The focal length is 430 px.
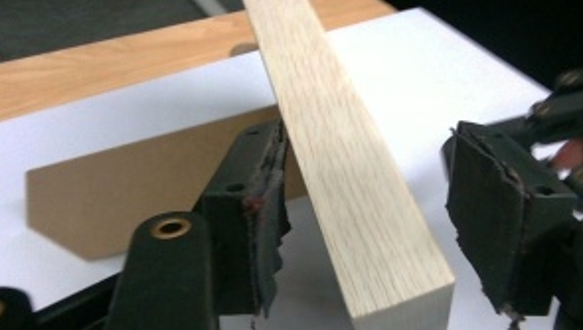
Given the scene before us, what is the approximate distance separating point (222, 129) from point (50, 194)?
4.77 inches

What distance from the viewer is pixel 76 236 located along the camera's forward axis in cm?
26.2

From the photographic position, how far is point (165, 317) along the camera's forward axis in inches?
2.18

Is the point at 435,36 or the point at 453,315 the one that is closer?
the point at 453,315

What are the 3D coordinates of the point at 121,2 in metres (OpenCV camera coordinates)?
(-0.612, -0.590, 1.583)

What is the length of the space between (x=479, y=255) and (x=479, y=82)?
1.408ft

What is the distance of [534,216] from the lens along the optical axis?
2.74 inches

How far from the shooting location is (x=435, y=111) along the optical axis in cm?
41.4

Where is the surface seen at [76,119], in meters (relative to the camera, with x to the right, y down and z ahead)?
(-0.163, -0.035, 0.341)

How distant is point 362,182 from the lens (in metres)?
0.084

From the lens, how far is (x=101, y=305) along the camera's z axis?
0.067 metres

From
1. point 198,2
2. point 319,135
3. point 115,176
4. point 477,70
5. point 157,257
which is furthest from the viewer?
point 198,2

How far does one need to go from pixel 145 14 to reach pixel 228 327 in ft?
5.001

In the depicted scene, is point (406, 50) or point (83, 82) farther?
point (406, 50)

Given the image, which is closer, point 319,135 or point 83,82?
point 319,135

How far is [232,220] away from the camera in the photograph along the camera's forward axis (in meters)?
0.075

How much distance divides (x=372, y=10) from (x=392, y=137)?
0.271 metres

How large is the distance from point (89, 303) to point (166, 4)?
1.731 m

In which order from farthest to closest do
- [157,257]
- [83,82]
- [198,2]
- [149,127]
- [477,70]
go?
1. [198,2]
2. [477,70]
3. [83,82]
4. [149,127]
5. [157,257]

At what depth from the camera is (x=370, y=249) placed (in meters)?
0.076

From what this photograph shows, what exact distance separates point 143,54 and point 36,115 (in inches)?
5.16

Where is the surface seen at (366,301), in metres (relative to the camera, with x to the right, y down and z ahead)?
(0.012, 0.022, 0.071)

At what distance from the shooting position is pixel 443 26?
1.772 ft
